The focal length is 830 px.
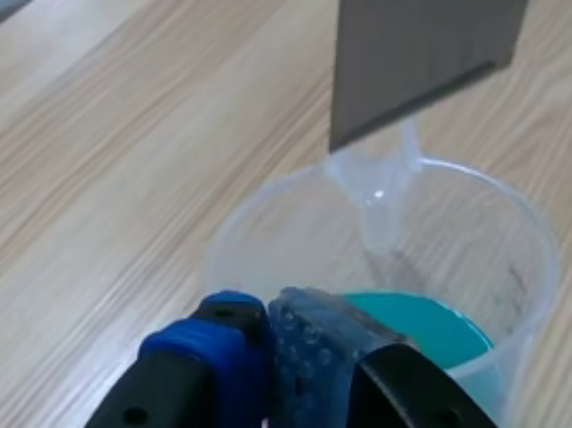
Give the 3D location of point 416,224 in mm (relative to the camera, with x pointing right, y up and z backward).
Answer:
(41, -4, -272)

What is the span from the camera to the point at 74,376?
30.9 cm

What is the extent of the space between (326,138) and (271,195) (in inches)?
6.13

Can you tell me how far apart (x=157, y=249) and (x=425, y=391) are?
0.28 meters

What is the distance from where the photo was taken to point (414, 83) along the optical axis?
0.16 metres

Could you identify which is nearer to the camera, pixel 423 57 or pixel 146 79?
pixel 423 57

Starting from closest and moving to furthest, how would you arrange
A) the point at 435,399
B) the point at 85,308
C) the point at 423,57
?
the point at 435,399 → the point at 423,57 → the point at 85,308

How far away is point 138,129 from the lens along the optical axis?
1.385 ft

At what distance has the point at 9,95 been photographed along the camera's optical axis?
0.45m

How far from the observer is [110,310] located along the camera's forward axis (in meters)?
0.33

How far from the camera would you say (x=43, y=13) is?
514 millimetres

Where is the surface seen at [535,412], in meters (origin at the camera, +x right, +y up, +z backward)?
(0.085, -0.069, -0.290)

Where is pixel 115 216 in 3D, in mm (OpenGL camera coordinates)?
(-78, -1, -376)

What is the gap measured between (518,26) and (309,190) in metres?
0.11

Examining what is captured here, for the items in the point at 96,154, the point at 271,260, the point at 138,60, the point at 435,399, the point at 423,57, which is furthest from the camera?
the point at 138,60

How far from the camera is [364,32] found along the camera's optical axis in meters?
0.14

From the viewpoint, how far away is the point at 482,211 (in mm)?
252

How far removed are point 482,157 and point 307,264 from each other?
0.477ft

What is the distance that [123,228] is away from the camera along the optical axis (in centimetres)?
36.9

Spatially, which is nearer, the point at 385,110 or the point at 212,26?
the point at 385,110

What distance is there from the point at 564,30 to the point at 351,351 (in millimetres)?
408

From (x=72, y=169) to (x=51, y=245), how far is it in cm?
5.1

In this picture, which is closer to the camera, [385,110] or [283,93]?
[385,110]
